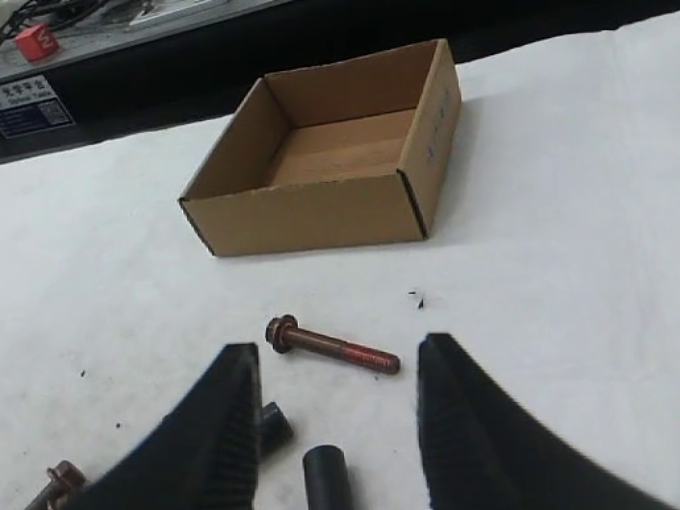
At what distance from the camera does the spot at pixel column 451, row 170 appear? The distance from the camera to the spot at pixel column 451, row 170 is 41 centimetres.
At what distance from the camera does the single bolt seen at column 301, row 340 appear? The distance from the camera to the single bolt seen at column 301, row 340 is 33 centimetres.
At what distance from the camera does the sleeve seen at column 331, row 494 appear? The distance from the camera to the sleeve seen at column 331, row 494 is 26 centimetres.
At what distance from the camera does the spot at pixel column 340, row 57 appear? The distance from the camera to the spot at pixel column 340, row 57 is 61 centimetres.
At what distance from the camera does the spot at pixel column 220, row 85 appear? The distance from the camera to the spot at pixel column 220, row 85 is 67 centimetres.
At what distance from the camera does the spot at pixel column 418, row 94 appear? The distance from the camera to the spot at pixel column 418, row 94 is 46 centimetres.
